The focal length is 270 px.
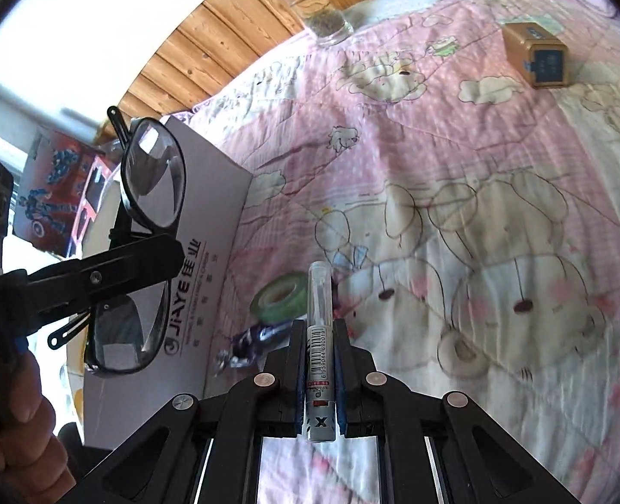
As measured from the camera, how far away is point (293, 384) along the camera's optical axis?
77 mm

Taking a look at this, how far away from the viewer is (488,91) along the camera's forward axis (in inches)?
6.23

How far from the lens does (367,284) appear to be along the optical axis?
0.17 metres

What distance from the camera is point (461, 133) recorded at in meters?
0.16

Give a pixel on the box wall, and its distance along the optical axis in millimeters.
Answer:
(199,284), 229 millimeters

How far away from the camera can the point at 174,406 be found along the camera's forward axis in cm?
6.2

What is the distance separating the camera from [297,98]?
12.29 inches

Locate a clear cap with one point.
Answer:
(319, 300)

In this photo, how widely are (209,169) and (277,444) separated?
252 millimetres

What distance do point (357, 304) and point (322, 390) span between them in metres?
0.08

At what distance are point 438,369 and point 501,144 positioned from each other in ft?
0.52

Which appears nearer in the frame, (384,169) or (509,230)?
(509,230)

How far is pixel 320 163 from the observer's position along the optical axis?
9.27 inches

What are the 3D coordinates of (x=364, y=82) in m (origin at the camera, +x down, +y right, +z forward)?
(-0.190, 0.060, 0.249)

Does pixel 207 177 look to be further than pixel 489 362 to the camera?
Yes

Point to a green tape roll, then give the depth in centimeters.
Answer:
(280, 300), 17.9 centimeters

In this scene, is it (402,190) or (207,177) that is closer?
(402,190)

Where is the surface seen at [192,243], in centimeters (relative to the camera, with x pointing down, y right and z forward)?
(-0.8, -10.7, 22.6)

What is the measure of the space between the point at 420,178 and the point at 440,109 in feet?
0.25

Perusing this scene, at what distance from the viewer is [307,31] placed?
0.38 m
